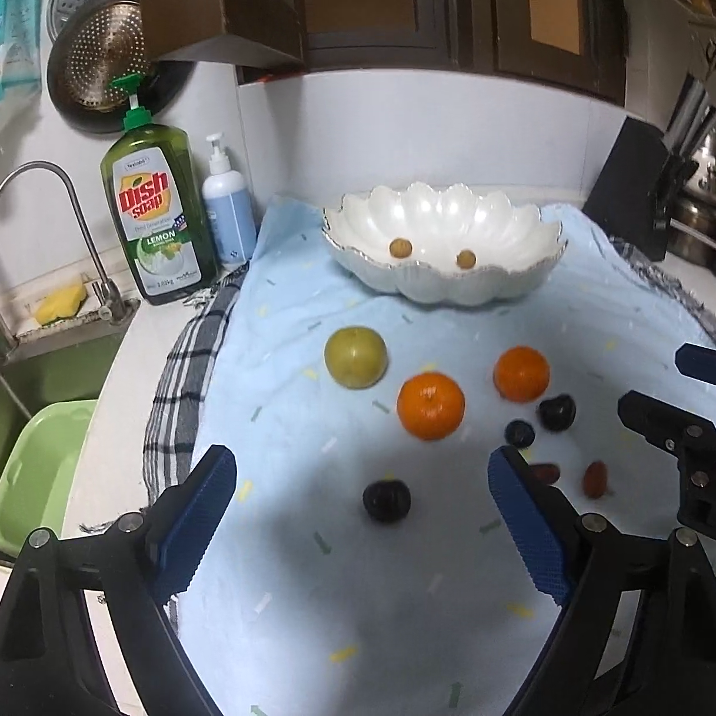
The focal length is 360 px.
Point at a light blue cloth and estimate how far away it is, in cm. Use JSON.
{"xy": [312, 608], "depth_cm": 15.6}
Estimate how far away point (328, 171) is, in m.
0.47
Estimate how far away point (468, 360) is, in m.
0.30
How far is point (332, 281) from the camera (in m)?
0.41
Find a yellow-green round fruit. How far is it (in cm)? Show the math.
Pixel: (354, 353)
Endpoints: (324, 357), (387, 357)
Size in pixels = 387 - 324 = 63 px
Actual size ~ 4.7 cm
Depth = focal length * actual size / size in pixels = 360 * 4.7 / 63 = 26.9 cm
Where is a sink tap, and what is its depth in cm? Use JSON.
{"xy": [112, 308], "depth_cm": 40.5}
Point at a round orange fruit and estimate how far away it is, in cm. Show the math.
Pixel: (429, 406)
Endpoints: (396, 406), (464, 406)
Size in pixels = 464 - 396 = 68 px
Actual size ~ 4.5 cm
Depth = focal length * actual size / size in pixels = 360 * 4.5 / 68 = 23.8 cm
